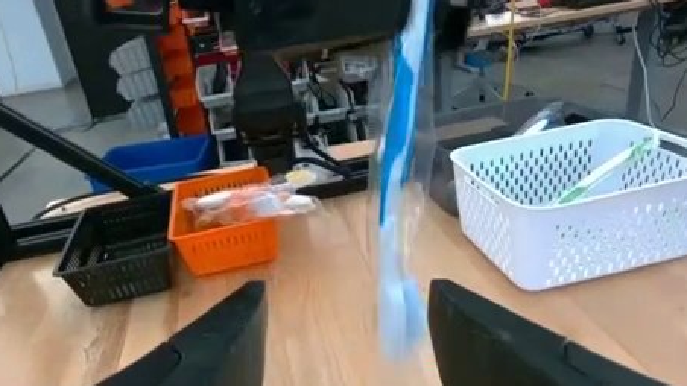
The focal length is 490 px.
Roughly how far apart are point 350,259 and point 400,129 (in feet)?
1.192

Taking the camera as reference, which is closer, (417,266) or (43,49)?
(417,266)

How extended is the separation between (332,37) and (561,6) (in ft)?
8.380

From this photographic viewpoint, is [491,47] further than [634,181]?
Yes

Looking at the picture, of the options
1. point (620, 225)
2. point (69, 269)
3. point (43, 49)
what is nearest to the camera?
point (620, 225)

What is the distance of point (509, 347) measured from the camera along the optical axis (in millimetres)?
74

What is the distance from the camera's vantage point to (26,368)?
391mm

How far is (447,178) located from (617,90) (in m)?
3.335

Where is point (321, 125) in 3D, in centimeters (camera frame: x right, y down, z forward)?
(-10.7, -30.3, 223.0)

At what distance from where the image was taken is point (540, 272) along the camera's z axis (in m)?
0.413

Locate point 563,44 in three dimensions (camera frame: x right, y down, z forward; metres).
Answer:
(2.021, -1.371, 4.803)

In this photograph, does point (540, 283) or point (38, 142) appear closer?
point (540, 283)

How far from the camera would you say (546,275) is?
1.361 feet

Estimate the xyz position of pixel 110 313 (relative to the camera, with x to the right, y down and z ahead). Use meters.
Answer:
(-0.228, 0.118, 0.453)

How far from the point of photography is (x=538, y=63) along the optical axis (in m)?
4.313

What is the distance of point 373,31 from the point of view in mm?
157

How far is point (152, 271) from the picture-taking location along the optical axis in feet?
1.507

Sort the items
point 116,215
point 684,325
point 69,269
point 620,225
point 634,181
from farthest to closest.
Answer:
point 116,215 → point 634,181 → point 69,269 → point 620,225 → point 684,325

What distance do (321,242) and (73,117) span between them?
3.935m

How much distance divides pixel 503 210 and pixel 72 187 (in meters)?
3.125

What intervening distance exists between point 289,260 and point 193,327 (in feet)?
1.437

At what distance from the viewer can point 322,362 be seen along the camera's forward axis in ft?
1.224

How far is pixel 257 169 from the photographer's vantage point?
60.1 cm
